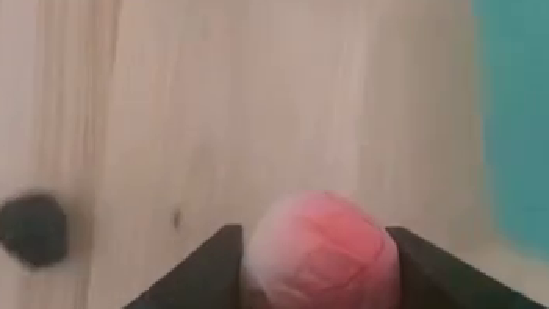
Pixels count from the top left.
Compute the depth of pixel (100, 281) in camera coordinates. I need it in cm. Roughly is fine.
18 cm.

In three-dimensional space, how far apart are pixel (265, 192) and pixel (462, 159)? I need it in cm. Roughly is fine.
7 cm.

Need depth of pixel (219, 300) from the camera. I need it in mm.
73 mm.

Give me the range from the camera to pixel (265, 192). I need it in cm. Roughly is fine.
18 cm.

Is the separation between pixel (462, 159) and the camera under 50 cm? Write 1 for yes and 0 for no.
1

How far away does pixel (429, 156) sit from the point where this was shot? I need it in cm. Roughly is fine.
18 cm.

